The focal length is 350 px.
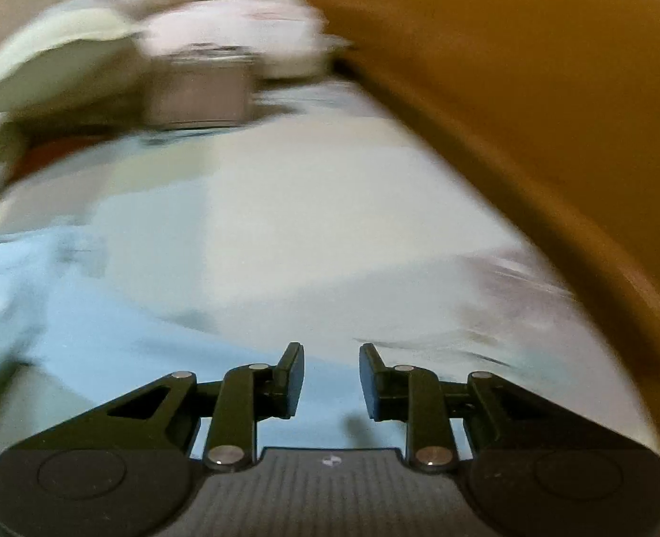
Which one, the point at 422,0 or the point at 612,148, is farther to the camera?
the point at 422,0

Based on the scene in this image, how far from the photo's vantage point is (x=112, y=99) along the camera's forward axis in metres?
0.610

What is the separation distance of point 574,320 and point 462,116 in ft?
0.964

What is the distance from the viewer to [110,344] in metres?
0.256

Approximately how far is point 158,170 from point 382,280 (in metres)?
0.373

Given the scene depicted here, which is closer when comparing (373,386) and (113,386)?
(373,386)

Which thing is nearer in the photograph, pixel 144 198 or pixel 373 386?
pixel 373 386

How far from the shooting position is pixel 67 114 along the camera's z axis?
0.581 m

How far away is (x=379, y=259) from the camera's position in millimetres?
329

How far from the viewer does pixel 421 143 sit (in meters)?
0.522

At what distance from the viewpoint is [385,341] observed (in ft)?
0.855

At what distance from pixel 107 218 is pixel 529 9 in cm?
56.6

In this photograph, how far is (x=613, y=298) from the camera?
234 mm

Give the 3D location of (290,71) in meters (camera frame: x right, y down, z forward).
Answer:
(-0.087, -0.435, 0.695)

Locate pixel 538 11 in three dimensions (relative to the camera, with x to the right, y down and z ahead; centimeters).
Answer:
(22.6, -27.9, 25.8)

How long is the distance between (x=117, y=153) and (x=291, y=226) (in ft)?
1.320

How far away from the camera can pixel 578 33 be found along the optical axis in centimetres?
22.2
